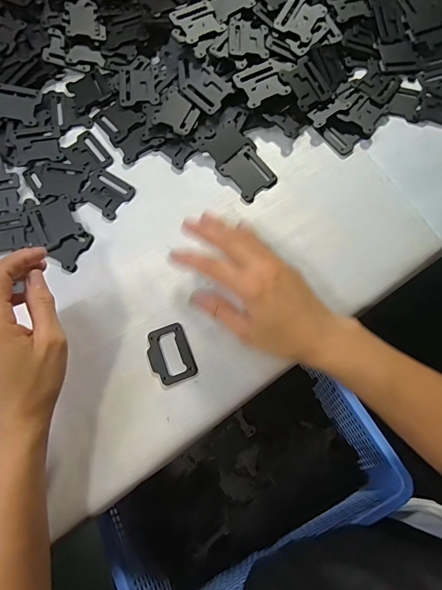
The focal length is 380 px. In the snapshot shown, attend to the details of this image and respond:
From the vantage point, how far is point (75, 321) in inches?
14.17

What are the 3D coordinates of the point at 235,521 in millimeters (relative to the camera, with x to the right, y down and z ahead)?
(16, 246, 409)

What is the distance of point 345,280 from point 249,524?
0.932 ft

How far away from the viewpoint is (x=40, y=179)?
403mm

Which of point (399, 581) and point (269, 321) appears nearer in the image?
point (399, 581)

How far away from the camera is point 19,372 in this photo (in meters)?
0.259

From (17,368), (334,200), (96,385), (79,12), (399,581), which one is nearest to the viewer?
(399,581)

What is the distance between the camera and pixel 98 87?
1.428 ft

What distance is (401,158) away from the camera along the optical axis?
40.7 centimetres

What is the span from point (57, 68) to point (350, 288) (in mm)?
413

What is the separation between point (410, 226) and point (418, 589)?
0.305 m

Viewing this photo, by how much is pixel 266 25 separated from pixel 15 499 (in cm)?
50.6

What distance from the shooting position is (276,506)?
42.0 cm

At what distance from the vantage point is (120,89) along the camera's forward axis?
425mm

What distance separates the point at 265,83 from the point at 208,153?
0.312 ft

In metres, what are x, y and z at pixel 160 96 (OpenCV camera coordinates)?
(-0.067, -0.222, 0.421)

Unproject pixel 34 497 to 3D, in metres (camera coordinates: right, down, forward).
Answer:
(-0.136, 0.148, 0.274)

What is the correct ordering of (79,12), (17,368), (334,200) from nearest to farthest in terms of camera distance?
(17,368), (334,200), (79,12)

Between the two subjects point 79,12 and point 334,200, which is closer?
point 334,200

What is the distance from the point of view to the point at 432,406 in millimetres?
281

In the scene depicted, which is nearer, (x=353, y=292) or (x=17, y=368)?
(x=17, y=368)

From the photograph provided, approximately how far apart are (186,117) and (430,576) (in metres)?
0.426

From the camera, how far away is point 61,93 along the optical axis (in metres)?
0.434
